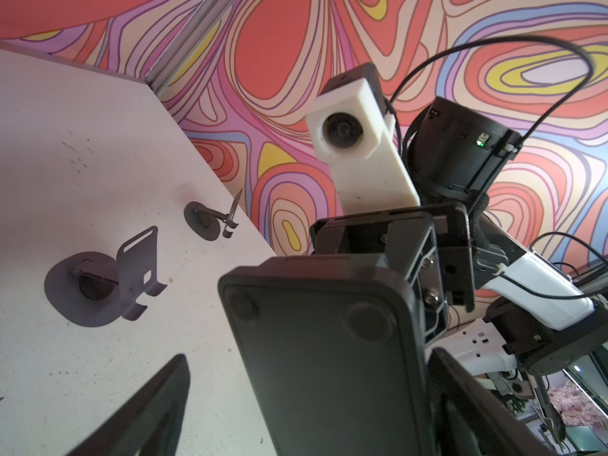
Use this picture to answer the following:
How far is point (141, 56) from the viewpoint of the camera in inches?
22.82

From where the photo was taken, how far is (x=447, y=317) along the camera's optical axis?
0.158m

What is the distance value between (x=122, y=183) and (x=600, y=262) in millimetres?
1039

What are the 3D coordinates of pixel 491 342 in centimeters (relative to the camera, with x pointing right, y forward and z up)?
(27.4, 38.1, -15.6)

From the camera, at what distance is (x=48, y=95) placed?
37.0 cm

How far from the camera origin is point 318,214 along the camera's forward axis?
70.1 centimetres

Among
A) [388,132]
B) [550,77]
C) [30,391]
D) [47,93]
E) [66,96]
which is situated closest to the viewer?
[388,132]

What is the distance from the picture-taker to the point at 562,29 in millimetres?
505

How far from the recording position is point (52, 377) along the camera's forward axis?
225mm

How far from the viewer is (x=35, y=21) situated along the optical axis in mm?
384

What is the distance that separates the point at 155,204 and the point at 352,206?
381 millimetres

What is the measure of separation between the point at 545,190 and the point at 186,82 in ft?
2.998

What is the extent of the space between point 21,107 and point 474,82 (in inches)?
31.15

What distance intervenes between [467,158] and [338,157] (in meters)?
0.124

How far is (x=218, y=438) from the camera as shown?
31.7cm

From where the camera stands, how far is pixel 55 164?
32.5 centimetres

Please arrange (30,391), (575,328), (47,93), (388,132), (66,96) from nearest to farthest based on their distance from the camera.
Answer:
(388,132) < (30,391) < (575,328) < (47,93) < (66,96)

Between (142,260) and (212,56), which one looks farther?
(212,56)

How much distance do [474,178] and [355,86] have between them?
14.7 centimetres

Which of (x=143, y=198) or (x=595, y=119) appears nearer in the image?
(x=143, y=198)

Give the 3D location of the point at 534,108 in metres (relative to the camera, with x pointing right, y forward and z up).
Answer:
(0.495, 0.552, 0.241)

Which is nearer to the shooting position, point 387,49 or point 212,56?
point 387,49

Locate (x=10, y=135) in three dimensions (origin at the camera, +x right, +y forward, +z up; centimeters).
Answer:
(-35.5, 29.8, 10.4)
